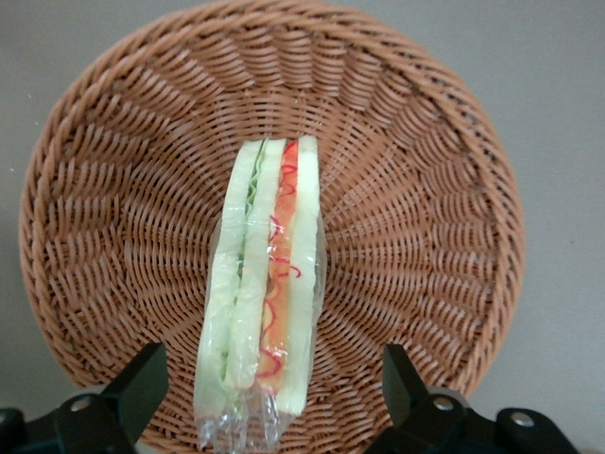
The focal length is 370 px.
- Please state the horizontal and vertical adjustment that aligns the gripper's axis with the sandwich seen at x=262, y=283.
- 0.7 cm left; 2.8 cm up
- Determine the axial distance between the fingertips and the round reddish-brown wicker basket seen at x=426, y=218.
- 9.8 cm
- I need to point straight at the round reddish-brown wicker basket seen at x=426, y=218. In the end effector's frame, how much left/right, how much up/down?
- 9.7 cm right; 4.6 cm up
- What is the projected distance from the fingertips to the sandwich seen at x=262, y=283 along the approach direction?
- 1.0 cm
